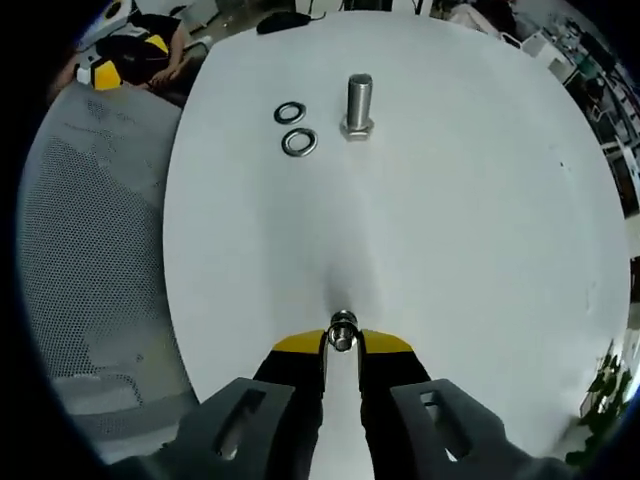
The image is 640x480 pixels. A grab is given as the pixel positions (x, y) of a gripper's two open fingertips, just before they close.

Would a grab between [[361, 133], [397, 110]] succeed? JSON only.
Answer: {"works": false, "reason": "slips"}

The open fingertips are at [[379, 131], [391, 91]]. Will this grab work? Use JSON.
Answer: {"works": false, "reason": "slips"}

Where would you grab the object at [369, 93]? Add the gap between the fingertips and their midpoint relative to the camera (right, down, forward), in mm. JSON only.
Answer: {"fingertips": [[325, 107], [390, 102]], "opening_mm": 58, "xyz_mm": [21, -117, 157]}

